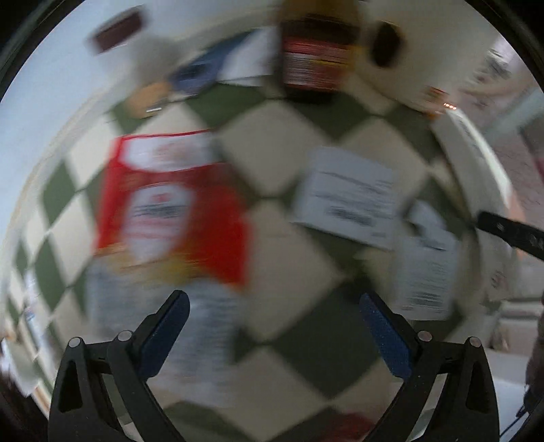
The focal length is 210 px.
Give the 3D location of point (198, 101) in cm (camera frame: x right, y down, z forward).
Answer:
(-7.3, -12.6, 16.8)

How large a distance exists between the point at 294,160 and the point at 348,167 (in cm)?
4.5

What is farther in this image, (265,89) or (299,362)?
(265,89)

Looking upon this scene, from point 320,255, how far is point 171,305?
0.10 metres

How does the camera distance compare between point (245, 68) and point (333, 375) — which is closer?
point (333, 375)

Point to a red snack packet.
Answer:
(167, 204)

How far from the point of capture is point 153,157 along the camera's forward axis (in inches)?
6.17

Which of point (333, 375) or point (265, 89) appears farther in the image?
point (265, 89)

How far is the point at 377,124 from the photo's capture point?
0.17 m

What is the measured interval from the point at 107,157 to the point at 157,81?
0.11 meters

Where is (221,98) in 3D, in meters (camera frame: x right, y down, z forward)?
(-0.050, -0.127, 0.169)

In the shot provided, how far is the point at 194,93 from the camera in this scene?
17.0 cm

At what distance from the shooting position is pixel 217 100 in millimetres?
169

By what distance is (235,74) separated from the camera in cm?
17.5

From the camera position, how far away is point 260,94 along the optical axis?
17.2cm

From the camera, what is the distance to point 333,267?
0.470 feet

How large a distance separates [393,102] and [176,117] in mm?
236

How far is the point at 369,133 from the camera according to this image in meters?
0.17
